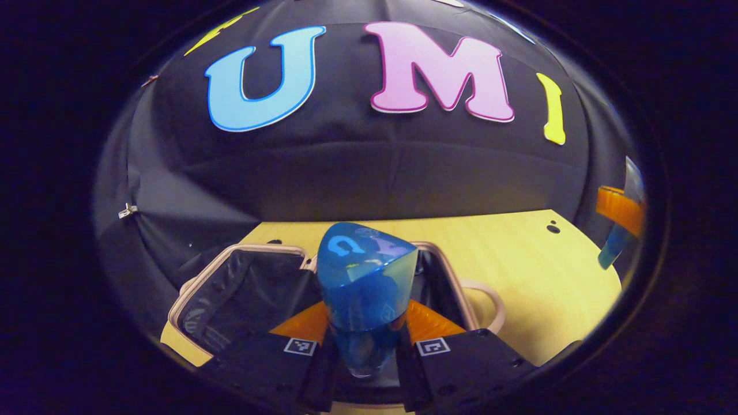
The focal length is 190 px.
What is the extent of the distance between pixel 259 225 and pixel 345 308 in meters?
0.613

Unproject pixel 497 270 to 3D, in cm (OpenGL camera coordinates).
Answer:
(27.5, -14.3, -30.0)

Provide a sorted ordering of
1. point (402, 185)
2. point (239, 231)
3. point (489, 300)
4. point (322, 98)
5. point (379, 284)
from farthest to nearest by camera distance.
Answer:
point (239, 231)
point (402, 185)
point (322, 98)
point (489, 300)
point (379, 284)

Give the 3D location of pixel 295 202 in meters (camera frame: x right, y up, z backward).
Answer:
(-0.201, 0.026, -0.486)

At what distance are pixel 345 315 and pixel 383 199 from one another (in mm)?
397

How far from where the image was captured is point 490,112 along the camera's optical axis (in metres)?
0.291

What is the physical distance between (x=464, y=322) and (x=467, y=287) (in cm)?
14.2

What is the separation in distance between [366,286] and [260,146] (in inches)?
17.43

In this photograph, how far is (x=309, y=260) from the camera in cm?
30.3

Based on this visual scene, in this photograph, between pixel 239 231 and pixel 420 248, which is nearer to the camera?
pixel 420 248

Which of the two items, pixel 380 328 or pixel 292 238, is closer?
pixel 380 328

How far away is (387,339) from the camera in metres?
0.083

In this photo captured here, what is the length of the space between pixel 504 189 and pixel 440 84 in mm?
349

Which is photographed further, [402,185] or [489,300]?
[402,185]

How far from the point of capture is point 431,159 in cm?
38.2

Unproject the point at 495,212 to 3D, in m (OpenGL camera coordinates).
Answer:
(0.384, -0.007, -0.458)

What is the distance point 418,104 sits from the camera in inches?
11.92

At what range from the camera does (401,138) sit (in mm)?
355

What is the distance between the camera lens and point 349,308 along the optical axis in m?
0.077

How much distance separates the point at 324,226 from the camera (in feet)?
1.735

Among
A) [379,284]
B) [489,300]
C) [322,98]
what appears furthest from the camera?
[322,98]

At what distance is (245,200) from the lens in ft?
1.599

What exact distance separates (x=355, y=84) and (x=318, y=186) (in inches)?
11.20
